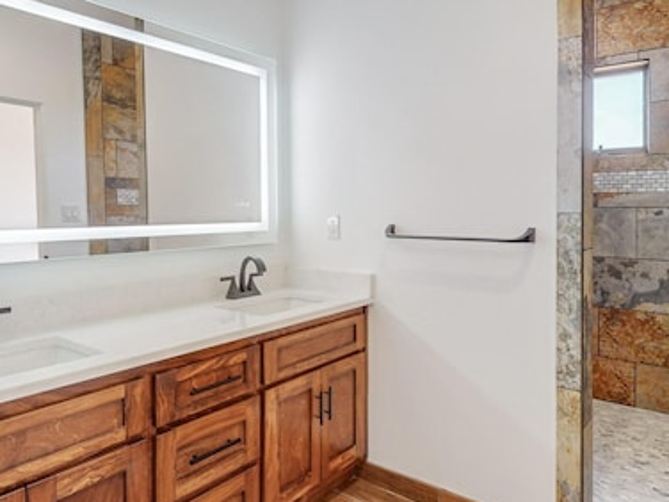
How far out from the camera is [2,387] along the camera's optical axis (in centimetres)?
125

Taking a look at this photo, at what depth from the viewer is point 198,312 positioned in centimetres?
209

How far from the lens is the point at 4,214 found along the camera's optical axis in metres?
1.68

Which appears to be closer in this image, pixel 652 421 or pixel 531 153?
pixel 531 153

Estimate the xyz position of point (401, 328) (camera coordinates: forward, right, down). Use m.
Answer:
(2.26, 0.30, 0.33)

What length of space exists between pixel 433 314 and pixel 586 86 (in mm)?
1059

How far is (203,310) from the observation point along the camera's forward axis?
2124 millimetres

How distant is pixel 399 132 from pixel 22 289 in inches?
60.1

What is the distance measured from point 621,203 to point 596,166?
0.88 feet

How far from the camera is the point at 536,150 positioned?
1810 millimetres

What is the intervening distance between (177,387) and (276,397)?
0.44 metres

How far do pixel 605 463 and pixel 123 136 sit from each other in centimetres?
257

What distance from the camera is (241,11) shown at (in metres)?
2.37

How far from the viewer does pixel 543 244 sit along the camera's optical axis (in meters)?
1.83

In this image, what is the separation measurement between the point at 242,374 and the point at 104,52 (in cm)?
130

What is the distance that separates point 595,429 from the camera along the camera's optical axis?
9.07 ft

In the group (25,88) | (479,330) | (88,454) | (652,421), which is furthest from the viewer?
(652,421)

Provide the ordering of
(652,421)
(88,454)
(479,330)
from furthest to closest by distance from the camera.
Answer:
(652,421) → (479,330) → (88,454)

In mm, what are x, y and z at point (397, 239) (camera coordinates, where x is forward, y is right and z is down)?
(2232, 282, -58)

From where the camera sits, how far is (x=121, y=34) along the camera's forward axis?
193cm

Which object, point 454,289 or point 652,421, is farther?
point 652,421

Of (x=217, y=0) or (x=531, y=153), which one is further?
(x=217, y=0)

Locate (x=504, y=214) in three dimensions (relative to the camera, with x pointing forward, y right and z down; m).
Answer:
(1.91, 0.65, -0.14)
